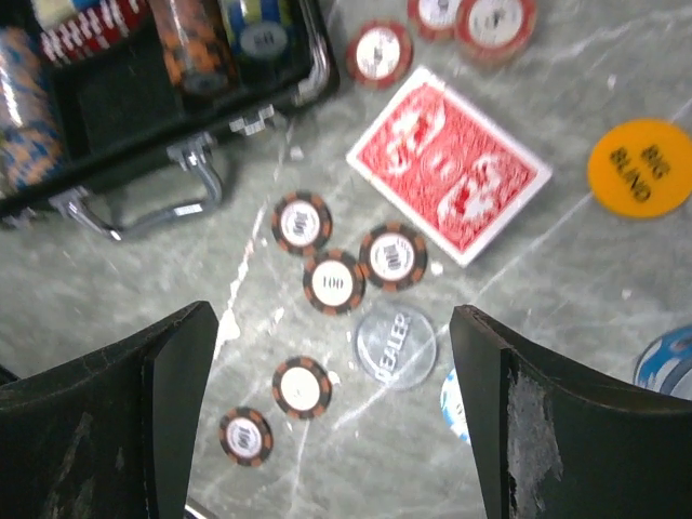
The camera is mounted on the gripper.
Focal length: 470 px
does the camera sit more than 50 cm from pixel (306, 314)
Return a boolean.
False
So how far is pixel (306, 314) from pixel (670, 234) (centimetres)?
20.4
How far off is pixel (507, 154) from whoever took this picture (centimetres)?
23.7
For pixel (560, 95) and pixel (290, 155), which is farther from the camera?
pixel (290, 155)
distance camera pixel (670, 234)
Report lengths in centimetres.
23.0
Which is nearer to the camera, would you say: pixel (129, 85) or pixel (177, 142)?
pixel (177, 142)
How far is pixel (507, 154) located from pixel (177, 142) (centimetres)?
18.9
